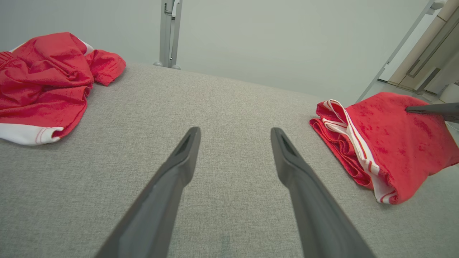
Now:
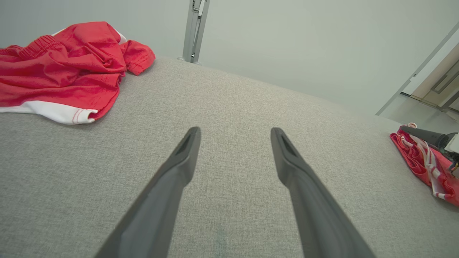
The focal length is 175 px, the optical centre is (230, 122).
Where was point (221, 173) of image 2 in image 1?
[199, 180]
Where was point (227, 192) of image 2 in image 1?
[205, 199]
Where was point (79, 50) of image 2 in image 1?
[41, 65]
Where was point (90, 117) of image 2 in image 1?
[54, 136]
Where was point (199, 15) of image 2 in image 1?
[173, 16]
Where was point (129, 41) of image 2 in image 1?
[95, 51]
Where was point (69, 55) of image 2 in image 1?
[30, 71]
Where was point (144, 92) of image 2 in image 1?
[115, 103]
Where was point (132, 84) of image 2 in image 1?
[102, 95]
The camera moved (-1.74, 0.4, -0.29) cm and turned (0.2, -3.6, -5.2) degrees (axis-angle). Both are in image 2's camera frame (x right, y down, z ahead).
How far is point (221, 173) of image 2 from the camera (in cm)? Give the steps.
In image 1: (199, 180)
Lens distortion: small
Corrected for the turn = (199, 180) rotated by (-0.2, 3.6, 5.2) degrees = (205, 178)
Shift in x = 205 - 221 = -16 px
Pixels from centre = 205 - 230 = -25 px
Depth = (focal length * move right - pixels from centre * move ahead) / shift = (175 * (-1.74) - (-25) * (-0.29)) / (-16) = (-304.5 - 7.25) / (-16) = -311.75 / (-16) = 19.5 cm
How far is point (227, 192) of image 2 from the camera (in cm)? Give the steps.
In image 1: (205, 199)
Lens distortion: small
Corrected for the turn = (205, 199) rotated by (-0.2, 3.6, 5.2) degrees = (209, 197)
Shift in x = 209 - 227 = -18 px
Pixels from centre = 209 - 230 = -21 px
Depth = (focal length * move right - pixels from centre * move ahead) / shift = (175 * (-1.74) - (-21) * (-0.29)) / (-18) = (-304.5 - 6.09) / (-18) = -310.59 / (-18) = 17.3 cm
